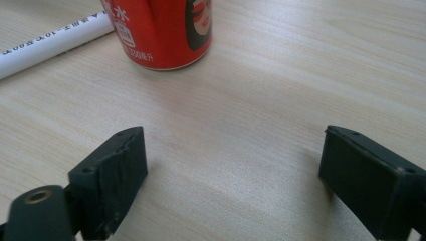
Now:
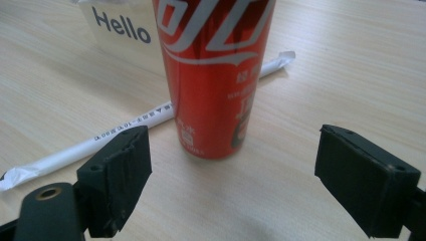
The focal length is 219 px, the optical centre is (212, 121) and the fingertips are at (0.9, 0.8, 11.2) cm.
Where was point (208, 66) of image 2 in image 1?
out of view
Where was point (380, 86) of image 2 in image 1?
out of view
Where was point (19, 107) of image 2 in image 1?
out of view
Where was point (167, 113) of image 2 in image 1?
[105, 21]
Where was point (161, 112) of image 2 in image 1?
[97, 18]
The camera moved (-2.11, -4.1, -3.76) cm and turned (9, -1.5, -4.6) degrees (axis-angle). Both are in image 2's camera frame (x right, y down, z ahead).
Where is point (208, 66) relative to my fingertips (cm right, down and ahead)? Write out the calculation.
In image 1: out of view, so can't triangulate
Estimated depth ~ 10.7 cm
Right of the camera = (x - centre x) * depth / focal length = (208 - 212) * 10.7 / 219 = -0.2 cm
Down from the camera = (y - centre y) * depth / focal length = (66 - 121) * 10.7 / 219 = -2.7 cm
From the fingertips = (right, down, depth) - fingertips = (-0.2, -2.7, 10.7) - (0.9, 0.8, 11.2) = (-1.1, -3.5, -0.5) cm
Between the fingers? no
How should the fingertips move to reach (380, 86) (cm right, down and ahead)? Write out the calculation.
In image 1: out of view, so can't triangulate
Estimated depth ~ 22.9 cm
Right of the camera ~ 17.8 cm
Down from the camera ~ -3.6 cm
From the fingertips = (right, down, depth) - fingertips = (17.8, -3.6, 22.9) - (0.9, 0.8, 11.2) = (16.9, -4.4, 11.7) cm
Between the fingers? no
